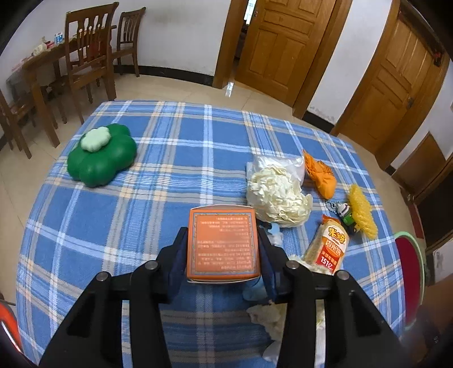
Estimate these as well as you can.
Is the orange snack packet seen at (321, 174) farther from the camera than the green flower-shaped box seen at (96, 168), or is it the other way around? -> the orange snack packet
How far should the jaws open to grab the orange box seen at (222, 243)? Answer in cm. -> 4.2 centimeters
